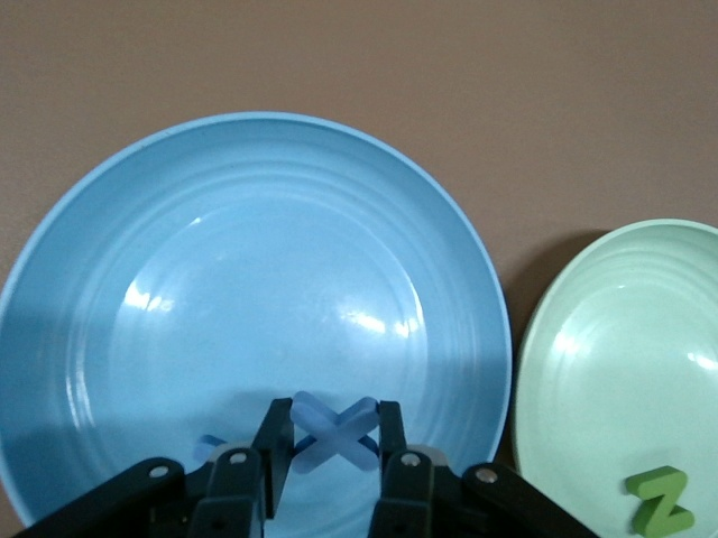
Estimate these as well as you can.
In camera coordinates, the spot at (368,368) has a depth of 7.6 inches.
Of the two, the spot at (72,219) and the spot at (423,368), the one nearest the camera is the spot at (72,219).
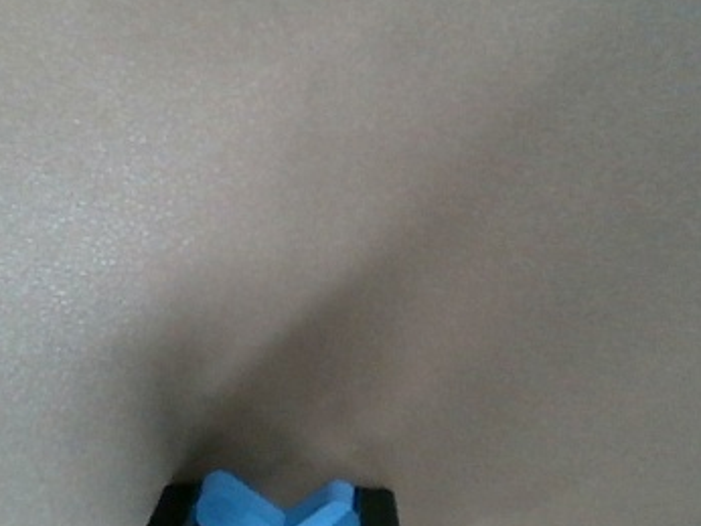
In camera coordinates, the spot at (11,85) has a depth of 5.3 inches.
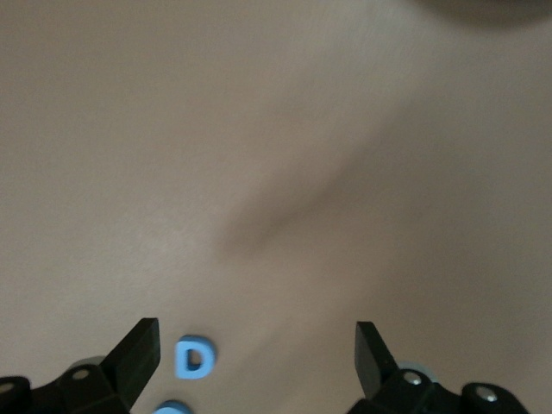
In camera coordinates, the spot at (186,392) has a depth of 10.6 inches.
